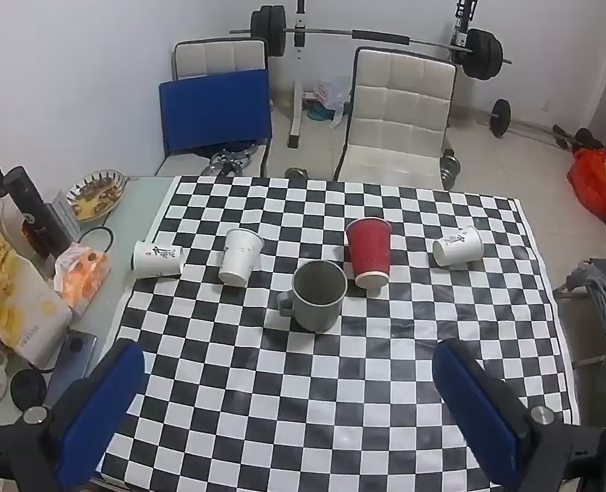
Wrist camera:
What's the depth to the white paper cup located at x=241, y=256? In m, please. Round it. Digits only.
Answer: 0.58
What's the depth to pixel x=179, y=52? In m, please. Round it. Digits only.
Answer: 1.18
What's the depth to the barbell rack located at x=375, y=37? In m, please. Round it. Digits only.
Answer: 1.64
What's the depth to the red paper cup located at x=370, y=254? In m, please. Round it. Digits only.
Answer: 0.57
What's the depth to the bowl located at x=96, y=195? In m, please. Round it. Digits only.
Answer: 0.72
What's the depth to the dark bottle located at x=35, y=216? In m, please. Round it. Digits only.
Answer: 0.49
